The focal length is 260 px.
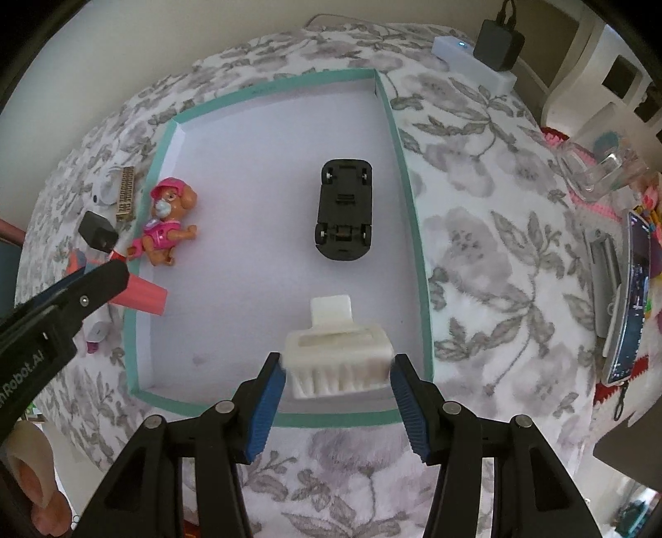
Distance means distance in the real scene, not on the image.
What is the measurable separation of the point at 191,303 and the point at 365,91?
0.261 meters

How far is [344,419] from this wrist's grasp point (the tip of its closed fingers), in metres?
0.040

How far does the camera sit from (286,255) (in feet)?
0.591

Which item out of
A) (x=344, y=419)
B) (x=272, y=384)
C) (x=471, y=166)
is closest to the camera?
(x=272, y=384)

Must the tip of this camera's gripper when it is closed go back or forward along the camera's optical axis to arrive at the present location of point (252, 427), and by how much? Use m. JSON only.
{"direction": "back", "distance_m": 0.061}

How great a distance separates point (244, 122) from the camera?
209 millimetres

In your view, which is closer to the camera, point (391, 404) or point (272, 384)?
point (272, 384)

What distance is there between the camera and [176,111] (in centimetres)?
23.8

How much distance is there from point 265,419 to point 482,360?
149 mm

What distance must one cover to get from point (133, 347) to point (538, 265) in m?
0.347

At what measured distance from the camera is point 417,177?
183 millimetres

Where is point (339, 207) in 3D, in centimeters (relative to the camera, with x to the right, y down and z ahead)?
(0.3, -5.4, 15.7)

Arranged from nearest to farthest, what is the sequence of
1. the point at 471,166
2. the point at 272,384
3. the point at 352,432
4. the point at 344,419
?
the point at 272,384 < the point at 344,419 < the point at 352,432 < the point at 471,166

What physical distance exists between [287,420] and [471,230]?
0.186 metres

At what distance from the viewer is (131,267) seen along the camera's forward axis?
0.170m

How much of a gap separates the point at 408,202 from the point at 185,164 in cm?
22.6

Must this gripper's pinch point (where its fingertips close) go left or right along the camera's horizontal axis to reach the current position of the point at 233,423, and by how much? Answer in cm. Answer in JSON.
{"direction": "left", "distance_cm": 3.4}

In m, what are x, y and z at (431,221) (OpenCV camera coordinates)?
(0.072, -0.052, 0.176)

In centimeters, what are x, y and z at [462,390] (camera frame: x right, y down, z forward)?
(8.9, 6.9, 15.4)

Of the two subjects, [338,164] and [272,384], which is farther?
[338,164]

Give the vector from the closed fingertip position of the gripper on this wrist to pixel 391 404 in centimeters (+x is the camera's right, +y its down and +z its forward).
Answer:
(3.6, 3.9, 2.6)

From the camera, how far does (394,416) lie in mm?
134

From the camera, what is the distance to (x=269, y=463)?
0.158m

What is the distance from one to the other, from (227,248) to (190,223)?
5.2 centimetres

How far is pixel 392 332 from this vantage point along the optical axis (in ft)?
0.536

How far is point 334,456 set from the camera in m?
0.155

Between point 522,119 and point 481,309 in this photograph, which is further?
point 522,119
